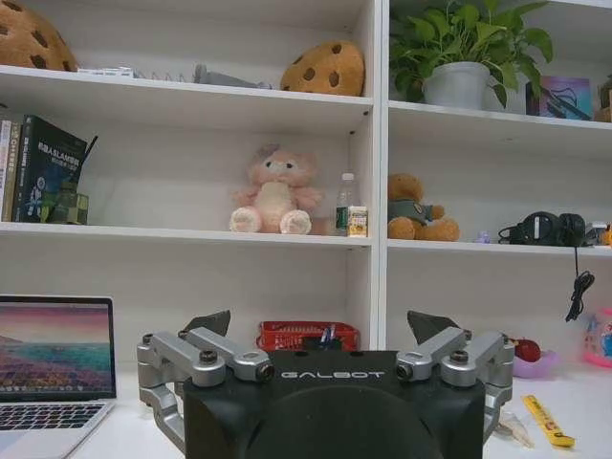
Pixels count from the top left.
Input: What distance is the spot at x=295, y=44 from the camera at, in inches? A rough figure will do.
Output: 45
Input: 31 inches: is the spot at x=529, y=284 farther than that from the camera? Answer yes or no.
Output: Yes
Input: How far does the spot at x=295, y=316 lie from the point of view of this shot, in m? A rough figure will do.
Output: 1.08
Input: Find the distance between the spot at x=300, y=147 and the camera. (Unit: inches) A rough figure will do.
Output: 44
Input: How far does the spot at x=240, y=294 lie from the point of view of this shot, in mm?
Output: 1070
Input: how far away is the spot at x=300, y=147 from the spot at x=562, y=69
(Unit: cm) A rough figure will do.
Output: 95
